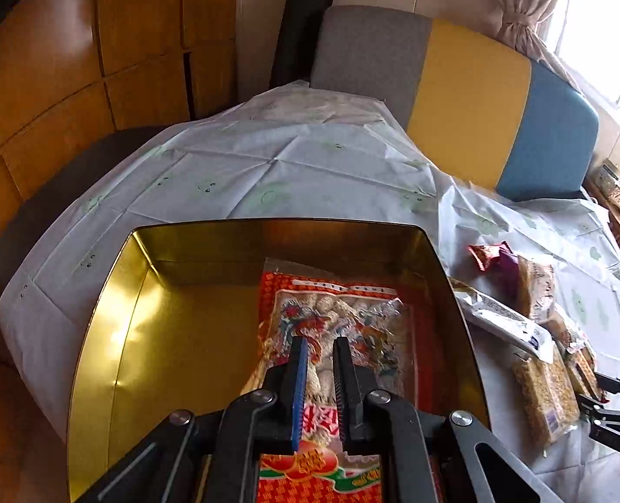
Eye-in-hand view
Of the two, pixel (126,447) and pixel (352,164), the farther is pixel (352,164).
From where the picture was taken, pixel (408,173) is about 384 millimeters away.
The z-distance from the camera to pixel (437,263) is 200 millimeters.
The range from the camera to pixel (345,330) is 188 millimeters.
